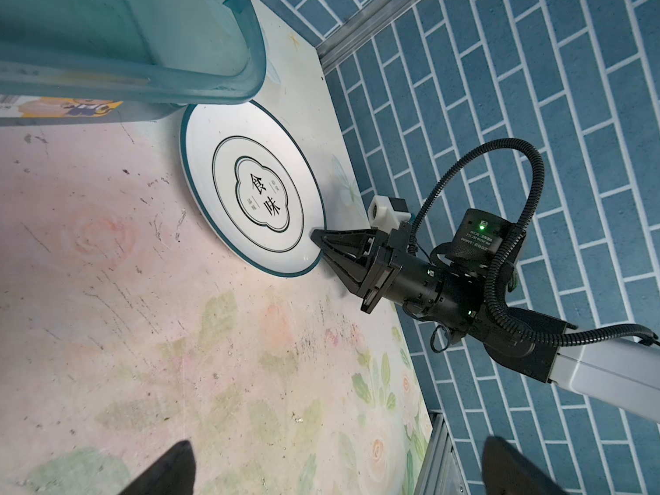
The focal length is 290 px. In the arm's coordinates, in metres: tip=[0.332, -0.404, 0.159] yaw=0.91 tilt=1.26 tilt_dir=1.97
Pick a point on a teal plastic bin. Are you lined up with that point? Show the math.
Teal plastic bin: at (142, 47)
Going straight down, the gripper lands at: (122, 448)
Offset right in the image ≈ -0.076 m (measured parallel to the ground, though from here the point appears right of the landing spot)
Offset up in the image ≈ 0.262 m
Image right, in the arm's axes = (cos(yaw), sin(yaw)) = (cos(0.91), sin(0.91)) = (0.614, 0.790)
Image up, in the arm's axes = (-sin(yaw), cos(yaw)) = (-0.790, 0.614)
Move = offset right * image right + offset up * image up = -0.076 * (0.614, 0.790) + 0.262 * (-0.790, 0.614) = (-0.254, 0.101) m
Target = tip + move = (0.332, -0.404) + (-0.254, 0.101) = (0.078, -0.303) m
Length of the move = sqrt((-0.254)^2 + 0.101^2) = 0.273 m
Lined up (within 0.02 m)? 0.273 >= 0.02, so no
